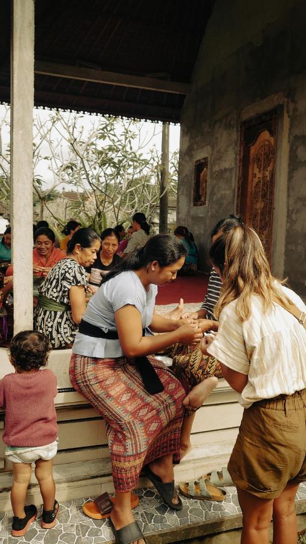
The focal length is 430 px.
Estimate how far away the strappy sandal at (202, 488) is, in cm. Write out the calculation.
Edges: (178, 486), (225, 492)
Physical size: about 31.1 cm
Apparent size = sqrt((225 - 178)^2 + (492 - 486)^2) = 47 px
Depth = focal length * physical size / apparent size = 430 * 31.1 / 47 = 284.5 cm
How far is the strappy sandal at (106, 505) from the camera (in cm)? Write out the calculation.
Edges: (83, 513), (137, 495)
Physical size: about 34.1 cm
Apparent size = sqrt((137 - 83)^2 + (513 - 495)^2) = 57 px
Depth = focal length * physical size / apparent size = 430 * 34.1 / 57 = 257.2 cm
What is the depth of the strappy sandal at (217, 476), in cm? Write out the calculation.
Edges: (201, 477), (231, 477)
Physical size: about 19.9 cm
Apparent size = 231 - 201 = 30 px
Depth = focal length * physical size / apparent size = 430 * 19.9 / 30 = 285.2 cm
